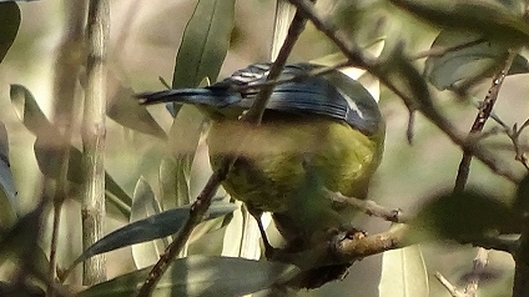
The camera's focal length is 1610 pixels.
Q: What's the length of the vector from the green leaf at pixel (192, 281) to the bird at pixel (292, 147)?
(a) 81 mm
(b) 134 mm
A: b
Q: How far is the surface at (233, 240) from the surface at (336, 164)?
(a) 134 mm
(b) 88 mm
A: b
Q: The bird at pixel (292, 147) and the green leaf at pixel (192, 281): which of them is farther from the lens?
(a) the green leaf
(b) the bird
A: b
Q: Please report the distance between the lens and the surface at (233, 240).
(a) 260 mm
(b) 493 mm
A: b
Q: Order the surface at (336, 164) and the surface at (241, 272) by distance to the camera: which is closest?
(a) the surface at (336, 164)
(b) the surface at (241, 272)
A: b
Q: Camera distance of the surface at (241, 232)?
(a) 700 mm
(b) 495 mm
(c) 248 mm
(d) 350 mm
A: b
Q: So how far is the surface at (241, 272) from the surface at (241, 232)?
(a) 92 mm
(b) 193 mm
A: a
